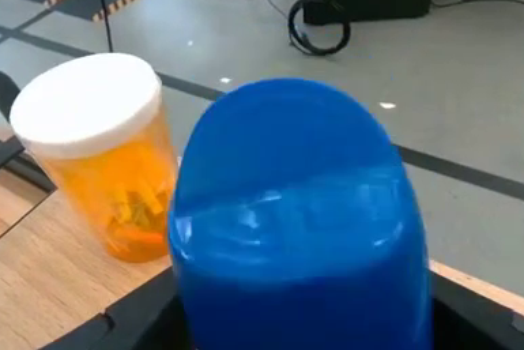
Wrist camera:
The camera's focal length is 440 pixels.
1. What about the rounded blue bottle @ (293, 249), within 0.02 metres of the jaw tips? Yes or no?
No
